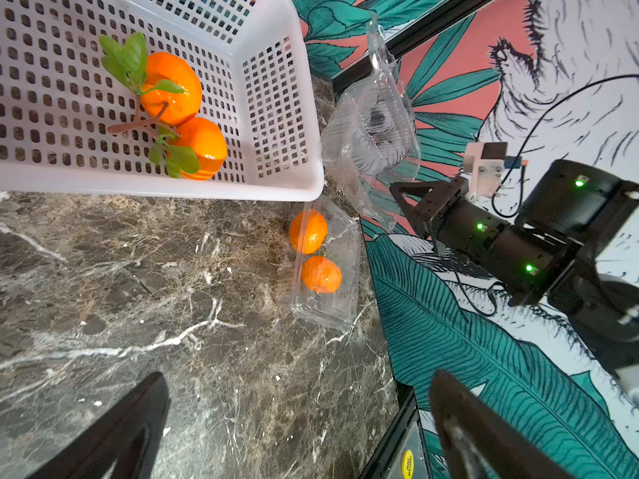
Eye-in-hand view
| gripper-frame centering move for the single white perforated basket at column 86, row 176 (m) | left by 0.12 and up by 0.04 |
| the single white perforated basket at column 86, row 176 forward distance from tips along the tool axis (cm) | 9 |
